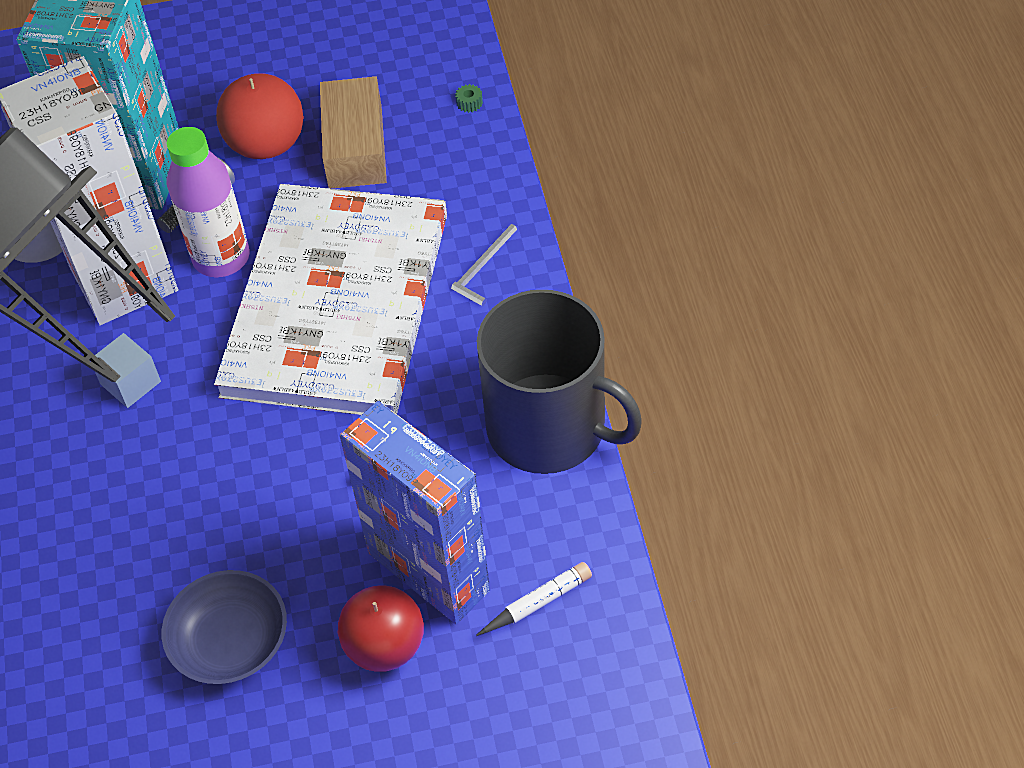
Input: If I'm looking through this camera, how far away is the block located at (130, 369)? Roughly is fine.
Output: 1.3 metres
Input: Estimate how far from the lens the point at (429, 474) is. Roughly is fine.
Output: 1.1 metres
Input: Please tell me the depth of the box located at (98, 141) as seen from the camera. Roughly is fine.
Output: 1.2 metres
